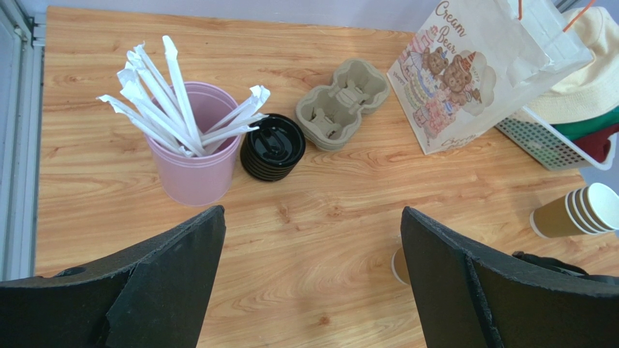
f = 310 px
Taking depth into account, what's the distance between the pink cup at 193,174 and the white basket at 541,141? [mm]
About 727 mm, straight-line.
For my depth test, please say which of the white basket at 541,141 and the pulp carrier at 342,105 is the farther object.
The farther one is the white basket.
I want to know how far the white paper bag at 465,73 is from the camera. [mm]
It's 532 mm away.
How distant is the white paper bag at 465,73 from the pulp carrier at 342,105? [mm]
About 216 mm apart.
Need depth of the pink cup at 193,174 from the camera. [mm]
It's about 367 mm away.
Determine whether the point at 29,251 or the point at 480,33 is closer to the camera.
That's the point at 29,251.
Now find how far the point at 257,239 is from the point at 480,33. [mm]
About 476 mm, straight-line.
